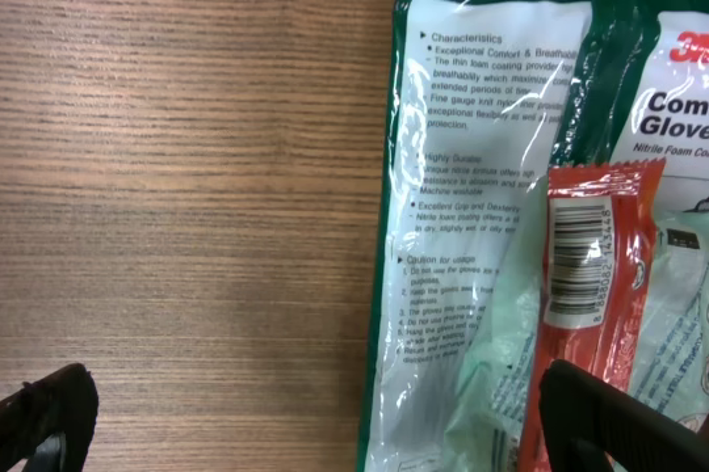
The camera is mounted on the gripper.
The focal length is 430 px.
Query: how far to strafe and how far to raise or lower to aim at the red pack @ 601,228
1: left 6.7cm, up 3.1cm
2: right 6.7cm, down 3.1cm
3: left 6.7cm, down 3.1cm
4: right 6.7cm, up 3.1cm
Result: 4
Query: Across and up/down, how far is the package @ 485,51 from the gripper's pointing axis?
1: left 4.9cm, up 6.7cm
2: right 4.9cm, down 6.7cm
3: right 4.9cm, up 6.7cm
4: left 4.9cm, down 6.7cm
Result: 3
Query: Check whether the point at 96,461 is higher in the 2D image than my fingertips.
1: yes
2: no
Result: 2
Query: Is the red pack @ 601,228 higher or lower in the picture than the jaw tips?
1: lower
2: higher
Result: 2
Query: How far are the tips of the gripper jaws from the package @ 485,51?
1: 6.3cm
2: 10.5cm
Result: 2
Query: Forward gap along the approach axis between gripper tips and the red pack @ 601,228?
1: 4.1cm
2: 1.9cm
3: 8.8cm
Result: 2
